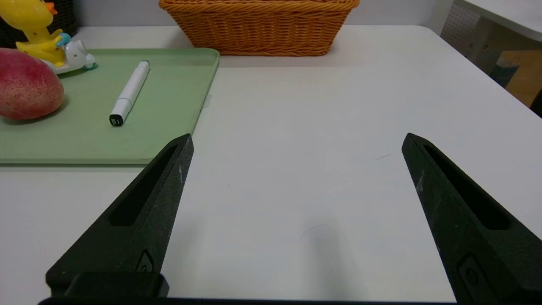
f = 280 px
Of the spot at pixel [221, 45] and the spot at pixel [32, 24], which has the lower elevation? The spot at pixel [221, 45].
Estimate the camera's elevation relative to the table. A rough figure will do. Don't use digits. Eighteen centimetres.
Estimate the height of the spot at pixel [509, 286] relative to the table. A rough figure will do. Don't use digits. Twelve centimetres.
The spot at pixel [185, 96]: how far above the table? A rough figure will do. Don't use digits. Zero centimetres.
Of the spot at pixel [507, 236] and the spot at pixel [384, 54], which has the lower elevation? The spot at pixel [384, 54].
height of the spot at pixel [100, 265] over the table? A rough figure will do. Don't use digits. Twelve centimetres.
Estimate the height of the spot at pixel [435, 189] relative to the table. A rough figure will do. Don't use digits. Eleven centimetres.
